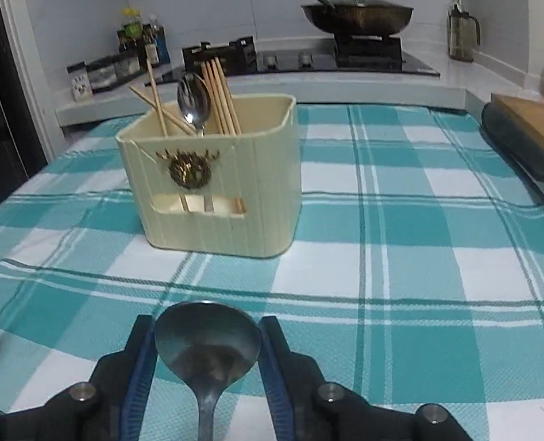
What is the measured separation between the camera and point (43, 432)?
0.053 meters

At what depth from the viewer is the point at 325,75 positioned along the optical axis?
743 millimetres

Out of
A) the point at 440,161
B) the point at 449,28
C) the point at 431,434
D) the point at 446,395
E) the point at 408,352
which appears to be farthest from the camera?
the point at 449,28

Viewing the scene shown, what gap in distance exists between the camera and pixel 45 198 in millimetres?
493

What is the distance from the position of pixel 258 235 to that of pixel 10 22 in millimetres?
853

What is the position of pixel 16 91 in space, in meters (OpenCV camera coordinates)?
(-0.652, -0.355, 0.703)

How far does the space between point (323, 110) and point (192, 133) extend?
38.1 cm

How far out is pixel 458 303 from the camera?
0.270 m

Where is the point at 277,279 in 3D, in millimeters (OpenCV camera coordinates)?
(5, 53, 315)

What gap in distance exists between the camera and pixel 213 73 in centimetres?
38.0

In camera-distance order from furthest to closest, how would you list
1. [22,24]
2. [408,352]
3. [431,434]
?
[22,24] > [408,352] > [431,434]

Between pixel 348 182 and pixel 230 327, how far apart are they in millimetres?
365

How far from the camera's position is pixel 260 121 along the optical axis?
1.246 ft

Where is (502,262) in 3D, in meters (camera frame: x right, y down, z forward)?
(0.239, 0.039, 0.303)

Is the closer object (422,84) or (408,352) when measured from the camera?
(408,352)

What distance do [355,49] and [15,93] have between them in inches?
36.44

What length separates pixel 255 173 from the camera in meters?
0.288

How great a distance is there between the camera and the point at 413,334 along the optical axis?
25.1cm

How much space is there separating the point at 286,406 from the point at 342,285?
0.230m

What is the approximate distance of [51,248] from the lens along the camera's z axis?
0.370 meters

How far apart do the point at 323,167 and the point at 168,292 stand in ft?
0.930

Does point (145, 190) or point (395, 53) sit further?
point (395, 53)

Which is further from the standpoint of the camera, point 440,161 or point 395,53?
point 395,53
